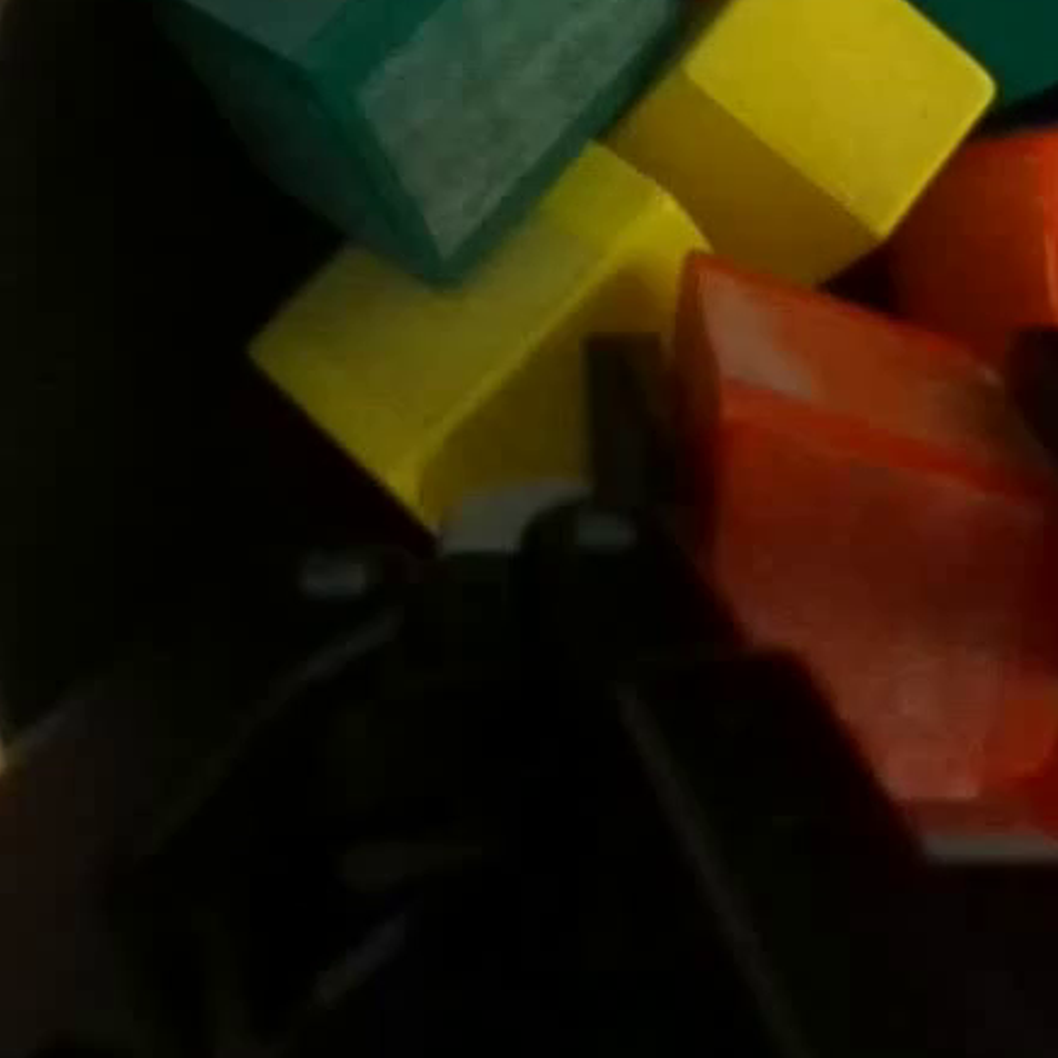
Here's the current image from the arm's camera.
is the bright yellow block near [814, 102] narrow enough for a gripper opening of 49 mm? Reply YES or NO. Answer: YES
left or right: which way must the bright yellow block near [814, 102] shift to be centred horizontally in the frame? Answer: left
